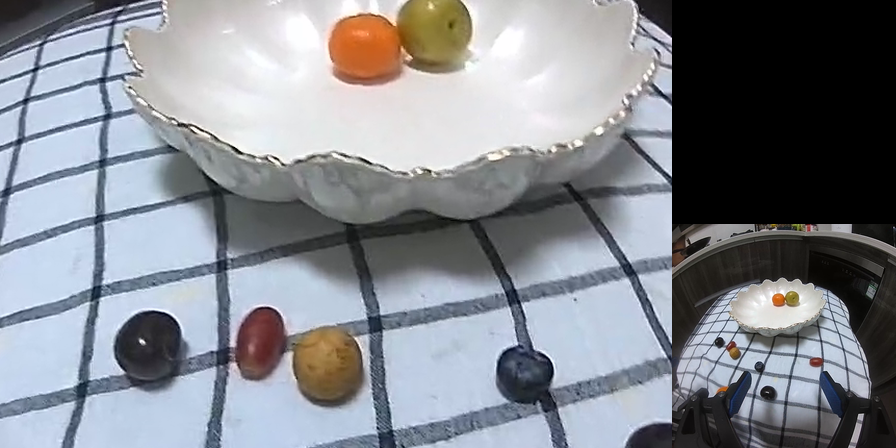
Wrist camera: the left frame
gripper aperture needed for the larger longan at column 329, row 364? 2.5 centimetres.
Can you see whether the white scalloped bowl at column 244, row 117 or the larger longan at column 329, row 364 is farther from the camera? The white scalloped bowl.
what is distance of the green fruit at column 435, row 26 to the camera 35.7 centimetres.
